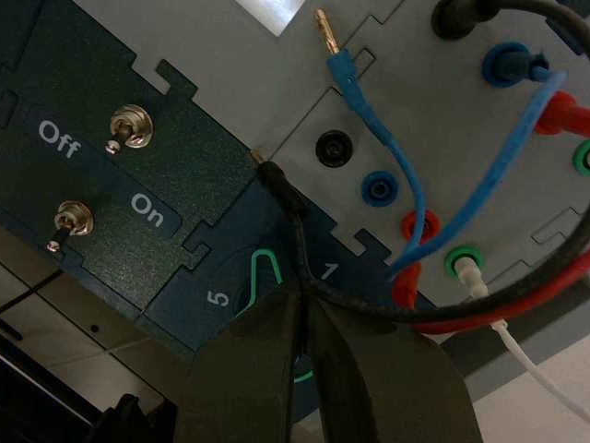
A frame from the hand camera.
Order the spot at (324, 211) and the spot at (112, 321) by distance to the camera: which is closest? spot at (324, 211)
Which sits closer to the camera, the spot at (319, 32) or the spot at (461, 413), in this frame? spot at (461, 413)
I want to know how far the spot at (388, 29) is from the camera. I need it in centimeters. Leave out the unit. 12.9
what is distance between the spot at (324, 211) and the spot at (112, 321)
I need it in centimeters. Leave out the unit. 38.4
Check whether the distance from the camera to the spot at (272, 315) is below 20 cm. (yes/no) Yes.
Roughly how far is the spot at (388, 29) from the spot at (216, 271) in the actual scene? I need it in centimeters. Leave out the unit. 11.7
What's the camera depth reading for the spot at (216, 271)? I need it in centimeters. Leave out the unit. 17.4
